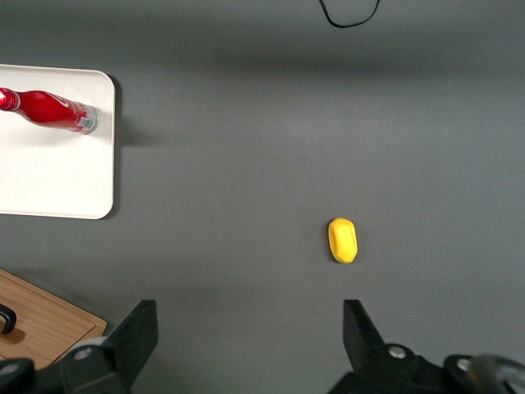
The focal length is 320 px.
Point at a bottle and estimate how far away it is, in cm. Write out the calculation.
Pixel: (47, 110)
Edges: (44, 125), (51, 93)
Apparent size = √((51 − 44)² + (125 − 93)²) = 33 px
Actual size ≈ 4.8 cm
Distance from the camera = focal length × actual size ÷ apparent size = 320 × 4.8 ÷ 33 = 46.5 cm
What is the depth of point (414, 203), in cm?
58.3
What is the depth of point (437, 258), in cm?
59.3
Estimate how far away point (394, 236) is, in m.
0.59
